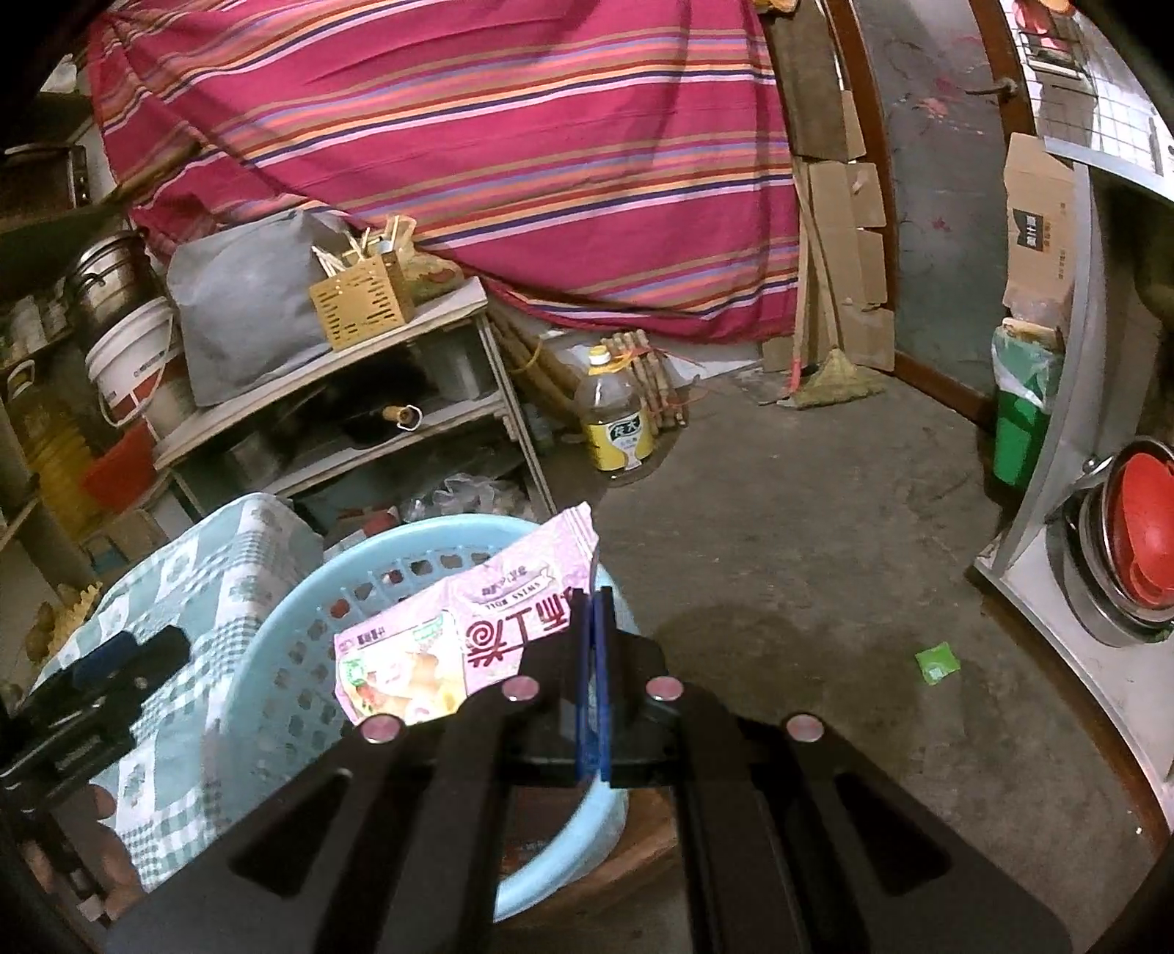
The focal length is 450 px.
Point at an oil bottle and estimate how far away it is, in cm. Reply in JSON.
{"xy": [613, 415], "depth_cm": 103.3}
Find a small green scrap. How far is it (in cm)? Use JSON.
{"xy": [935, 660], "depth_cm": 54.5}
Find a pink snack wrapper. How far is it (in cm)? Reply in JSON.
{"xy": [413, 660], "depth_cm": 13.6}
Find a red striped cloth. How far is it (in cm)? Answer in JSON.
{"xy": [596, 157], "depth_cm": 87.5}
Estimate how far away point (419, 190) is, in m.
0.804
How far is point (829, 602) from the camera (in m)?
0.711
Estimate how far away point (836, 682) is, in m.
0.589
